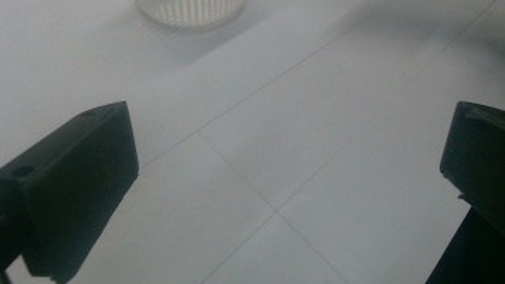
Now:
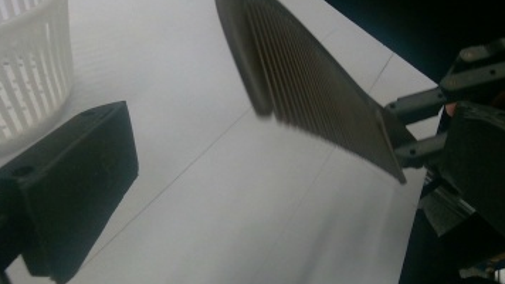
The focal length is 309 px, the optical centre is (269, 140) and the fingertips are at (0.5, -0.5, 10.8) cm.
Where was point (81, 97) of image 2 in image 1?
[251, 4]
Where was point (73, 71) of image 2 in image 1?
out of view
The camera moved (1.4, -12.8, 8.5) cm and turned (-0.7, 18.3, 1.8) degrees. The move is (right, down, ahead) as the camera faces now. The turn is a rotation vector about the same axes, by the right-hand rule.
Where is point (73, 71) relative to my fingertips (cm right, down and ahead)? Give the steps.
Match in image 1: out of view, so can't triangulate
Depth by eye ~ 23.2 cm
Right of the camera ~ -14.9 cm
Down from the camera ~ -5.2 cm
From the fingertips = (right, down, depth) - fingertips = (-14.9, -5.2, 23.2) - (0.5, -0.5, 10.8) = (-15.4, -4.7, 12.4) cm
If I closed now, would that point be between the fingertips? no
